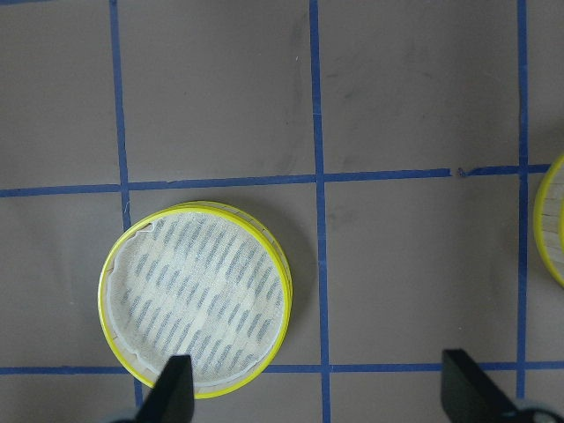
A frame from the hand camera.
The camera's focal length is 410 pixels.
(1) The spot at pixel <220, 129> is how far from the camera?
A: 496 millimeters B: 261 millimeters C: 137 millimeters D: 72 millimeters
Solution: A: 496 millimeters
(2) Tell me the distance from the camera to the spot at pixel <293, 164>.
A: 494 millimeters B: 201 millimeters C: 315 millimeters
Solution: A: 494 millimeters
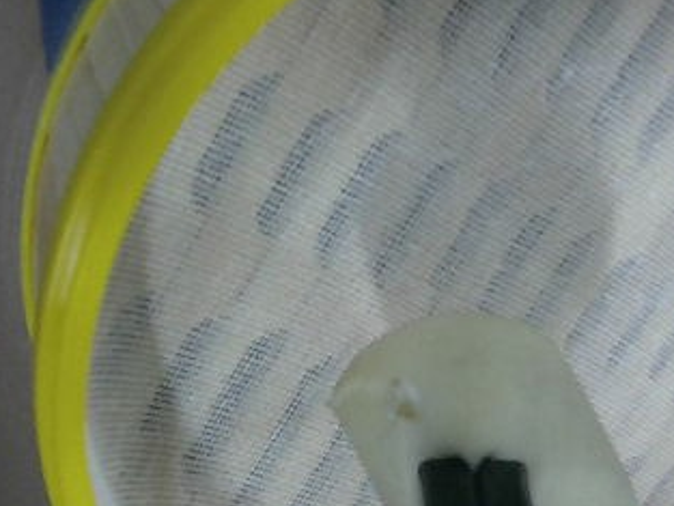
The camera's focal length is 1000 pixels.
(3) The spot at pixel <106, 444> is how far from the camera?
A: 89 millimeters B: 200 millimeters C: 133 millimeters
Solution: B: 200 millimeters
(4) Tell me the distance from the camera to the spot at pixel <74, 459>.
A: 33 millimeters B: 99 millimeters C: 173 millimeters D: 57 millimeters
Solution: C: 173 millimeters
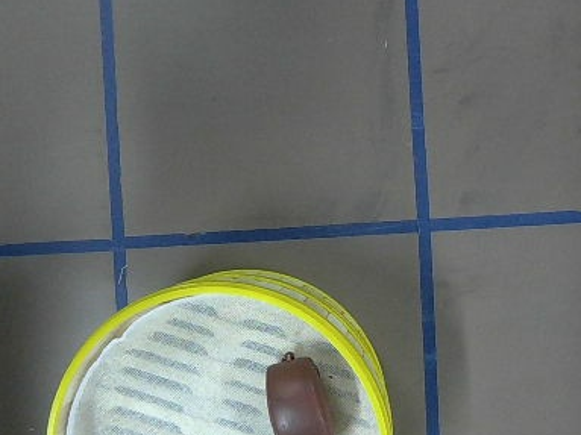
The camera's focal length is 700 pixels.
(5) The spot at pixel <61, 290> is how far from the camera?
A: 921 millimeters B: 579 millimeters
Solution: B: 579 millimeters
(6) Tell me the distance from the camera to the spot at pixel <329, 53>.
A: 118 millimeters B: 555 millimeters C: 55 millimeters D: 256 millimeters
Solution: B: 555 millimeters
